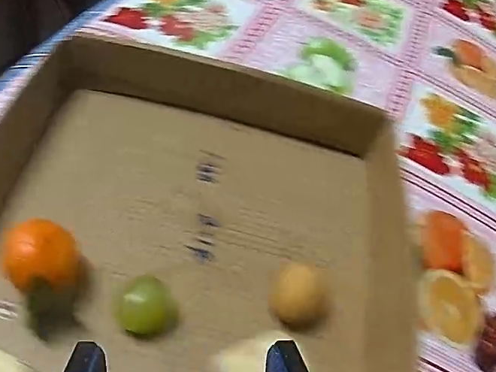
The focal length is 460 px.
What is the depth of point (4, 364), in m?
0.156
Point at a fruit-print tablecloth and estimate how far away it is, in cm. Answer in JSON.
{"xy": [366, 4], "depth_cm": 38.5}
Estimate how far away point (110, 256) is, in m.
0.219
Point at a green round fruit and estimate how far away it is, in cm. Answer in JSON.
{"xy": [144, 305], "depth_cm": 18.8}
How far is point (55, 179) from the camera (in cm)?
24.2
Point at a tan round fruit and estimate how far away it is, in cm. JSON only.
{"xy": [298, 295], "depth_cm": 19.7}
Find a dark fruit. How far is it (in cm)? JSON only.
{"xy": [494, 340], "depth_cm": 20.0}
